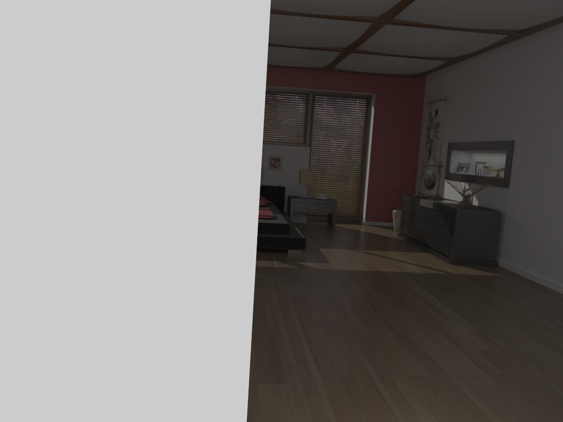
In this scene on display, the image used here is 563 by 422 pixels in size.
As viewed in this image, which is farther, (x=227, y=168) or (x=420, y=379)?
(x=420, y=379)

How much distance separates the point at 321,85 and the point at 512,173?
3.40 meters

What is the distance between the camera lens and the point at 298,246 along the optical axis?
5283mm

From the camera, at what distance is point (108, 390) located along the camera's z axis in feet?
4.39

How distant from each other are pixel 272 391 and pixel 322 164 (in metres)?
5.97

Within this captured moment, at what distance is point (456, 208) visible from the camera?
529cm

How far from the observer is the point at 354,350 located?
2.78m

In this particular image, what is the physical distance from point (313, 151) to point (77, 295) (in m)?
6.86

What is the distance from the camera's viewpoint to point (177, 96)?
1.26 m

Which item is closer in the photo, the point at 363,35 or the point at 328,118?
the point at 363,35

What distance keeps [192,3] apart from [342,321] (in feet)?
8.06

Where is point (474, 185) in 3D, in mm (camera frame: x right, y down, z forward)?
(2386, -317, 6038)

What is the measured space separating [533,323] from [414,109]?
16.4ft

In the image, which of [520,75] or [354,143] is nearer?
[520,75]

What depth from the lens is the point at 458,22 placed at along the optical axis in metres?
4.37

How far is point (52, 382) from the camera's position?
1320 millimetres

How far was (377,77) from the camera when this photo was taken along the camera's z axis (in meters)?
7.68

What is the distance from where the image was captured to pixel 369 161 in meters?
7.88

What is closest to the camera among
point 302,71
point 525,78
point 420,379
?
point 420,379

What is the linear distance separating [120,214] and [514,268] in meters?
4.77

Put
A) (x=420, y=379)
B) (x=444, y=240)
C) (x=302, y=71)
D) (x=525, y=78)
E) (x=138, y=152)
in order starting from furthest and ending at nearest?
(x=302, y=71)
(x=444, y=240)
(x=525, y=78)
(x=420, y=379)
(x=138, y=152)

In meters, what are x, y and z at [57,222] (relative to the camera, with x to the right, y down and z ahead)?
(-0.58, 0.03, 1.27)

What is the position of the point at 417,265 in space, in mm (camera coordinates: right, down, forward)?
(1431, 572, 5149)
